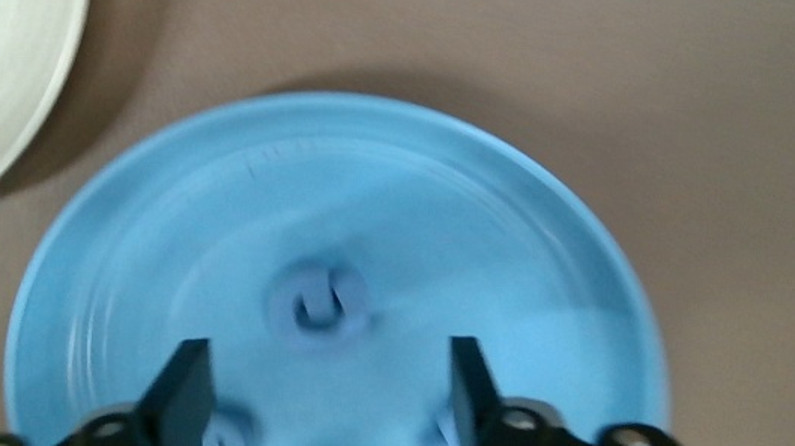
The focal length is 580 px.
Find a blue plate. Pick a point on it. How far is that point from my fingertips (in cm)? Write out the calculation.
Where the fingertips would meet: at (328, 361), depth ~ 16.4 cm
Blue plate: at (325, 236), depth ~ 18.8 cm
Ahead = object depth - fingertip depth = 18.8 - 16.4 = 2.4 cm
Right of the fingertips ~ -0.3 cm
Down from the fingertips ~ -3.2 cm
Straight-line distance = sqrt(ahead**2 + right**2 + down**2) = sqrt(2.4**2 + (-0.3)**2 + (-3.2)**2) = 4.0 cm
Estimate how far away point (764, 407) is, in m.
0.204
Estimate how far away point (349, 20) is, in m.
0.180
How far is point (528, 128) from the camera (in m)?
0.185
